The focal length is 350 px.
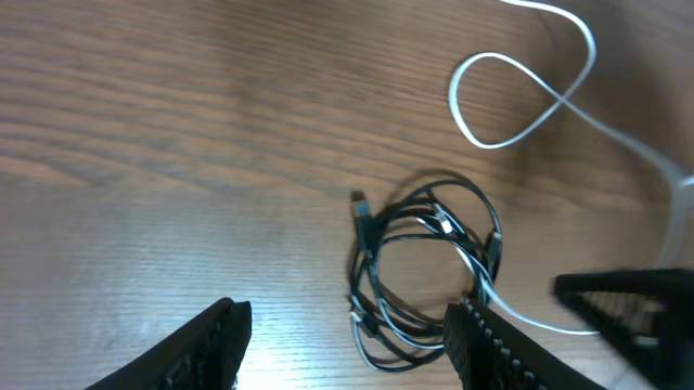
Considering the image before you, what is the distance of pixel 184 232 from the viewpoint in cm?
24.9

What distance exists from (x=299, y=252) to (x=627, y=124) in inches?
14.75

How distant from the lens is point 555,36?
1.102 feet

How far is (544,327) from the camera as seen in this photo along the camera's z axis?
1.203 ft

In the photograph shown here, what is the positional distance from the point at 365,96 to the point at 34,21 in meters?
0.217

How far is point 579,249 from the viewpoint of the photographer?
371 mm

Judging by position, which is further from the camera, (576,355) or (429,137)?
(576,355)

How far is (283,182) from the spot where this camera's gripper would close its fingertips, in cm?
18.5

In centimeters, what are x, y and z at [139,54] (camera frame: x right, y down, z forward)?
(-13.9, -9.3, 23.0)

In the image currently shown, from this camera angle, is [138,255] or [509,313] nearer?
[138,255]

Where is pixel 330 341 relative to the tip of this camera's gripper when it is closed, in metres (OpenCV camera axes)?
(-0.015, 0.088, 0.197)

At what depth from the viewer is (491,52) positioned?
0.314 metres

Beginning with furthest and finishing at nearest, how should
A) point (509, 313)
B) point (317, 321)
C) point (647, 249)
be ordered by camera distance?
point (647, 249)
point (509, 313)
point (317, 321)

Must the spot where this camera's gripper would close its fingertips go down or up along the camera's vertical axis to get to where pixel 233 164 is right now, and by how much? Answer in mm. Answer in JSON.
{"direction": "up", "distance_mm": 56}

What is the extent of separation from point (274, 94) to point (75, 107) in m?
0.127

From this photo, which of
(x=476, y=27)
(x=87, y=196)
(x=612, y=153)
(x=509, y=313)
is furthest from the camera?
(x=612, y=153)

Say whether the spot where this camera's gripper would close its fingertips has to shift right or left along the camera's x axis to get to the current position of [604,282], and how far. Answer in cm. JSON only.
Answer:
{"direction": "right", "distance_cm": 15.6}

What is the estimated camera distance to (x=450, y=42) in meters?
0.301

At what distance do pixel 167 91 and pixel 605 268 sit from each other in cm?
45.9

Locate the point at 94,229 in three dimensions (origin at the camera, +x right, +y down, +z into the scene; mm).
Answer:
(-169, 22, 232)

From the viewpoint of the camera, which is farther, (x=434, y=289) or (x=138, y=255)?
(x=434, y=289)

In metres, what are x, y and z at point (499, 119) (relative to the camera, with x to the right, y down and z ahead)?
(0.138, -0.070, 0.324)

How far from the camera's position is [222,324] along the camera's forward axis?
0.087 metres

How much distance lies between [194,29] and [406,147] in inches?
7.07

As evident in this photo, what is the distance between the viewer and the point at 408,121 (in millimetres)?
295

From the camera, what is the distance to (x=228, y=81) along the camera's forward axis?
24.9 centimetres

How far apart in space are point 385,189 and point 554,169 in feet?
0.607
